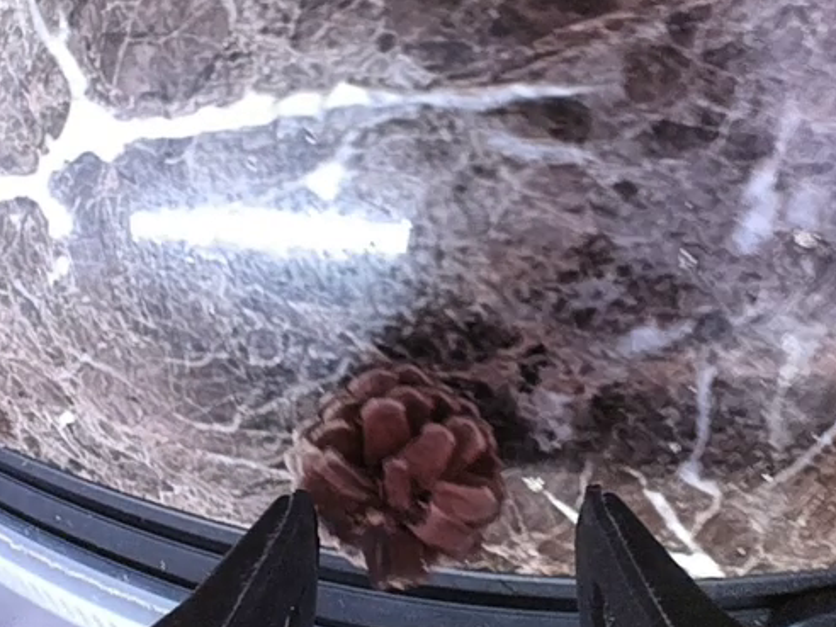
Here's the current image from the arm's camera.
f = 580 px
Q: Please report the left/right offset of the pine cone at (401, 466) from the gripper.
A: 0.3 inches left to line up with the pine cone at (401, 466).
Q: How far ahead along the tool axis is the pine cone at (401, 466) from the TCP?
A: The pine cone at (401, 466): 0.2 inches.
